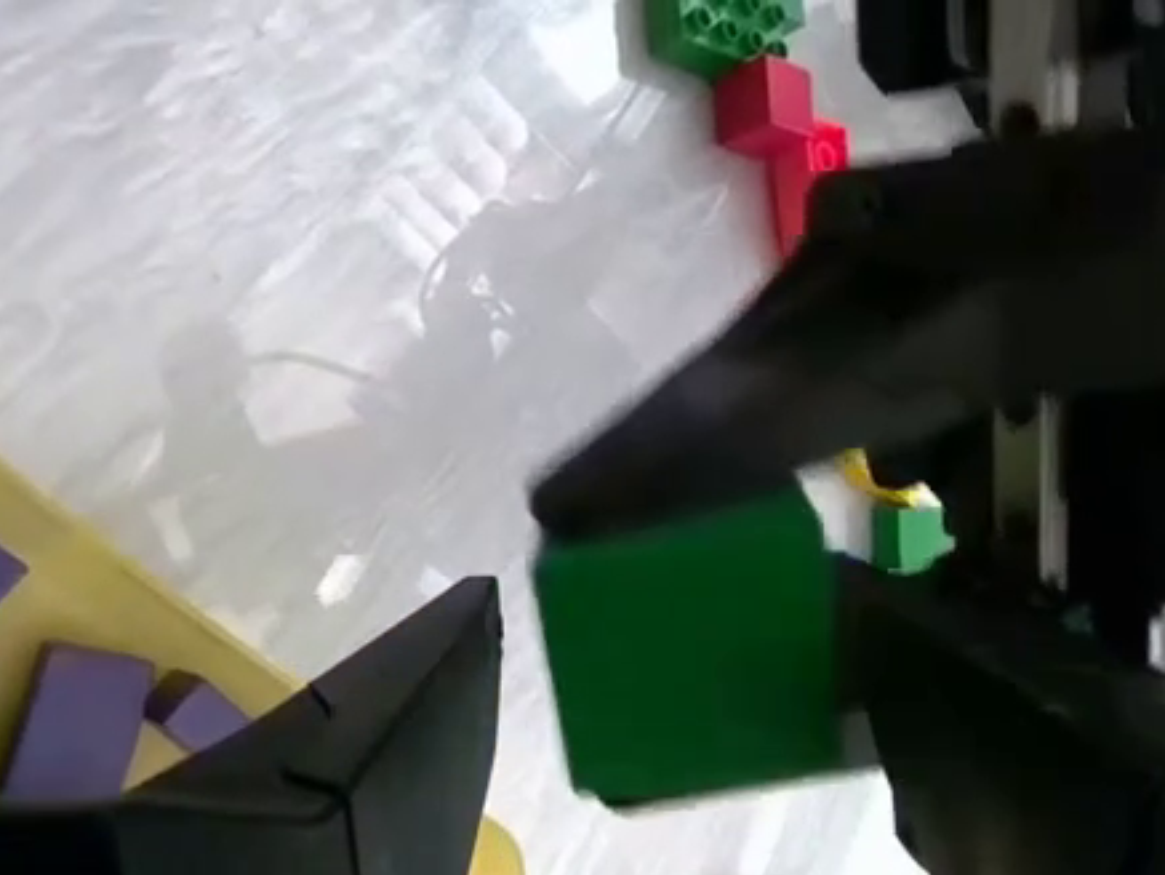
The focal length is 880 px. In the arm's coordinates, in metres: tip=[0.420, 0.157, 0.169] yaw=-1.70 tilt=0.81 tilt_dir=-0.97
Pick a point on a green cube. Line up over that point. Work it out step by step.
Green cube: at (686, 604)
Going straight down, the gripper lands at: (677, 632)
Offset right in the picture ≈ -0.007 m
Offset up in the picture ≈ 0.004 m
Picture right, in the arm's axes = (cos(yaw), sin(yaw)) = (cos(-1.70), sin(-1.70)) = (-0.129, -0.992)
Picture up, in the arm's axes = (-sin(yaw), cos(yaw)) = (0.992, -0.129)
Move = offset right × picture right + offset up × picture up = -0.007 × (-0.129, -0.992) + 0.004 × (0.992, -0.129) = (0.005, 0.006) m
New position = tip + move = (0.420, 0.157) + (0.005, 0.006) = (0.425, 0.163) m
Distance to move = √(0.005² + 0.006²) = 0.008 m
Lined up before the move (within 0.02 m)? 0.008 < 0.02, so yes
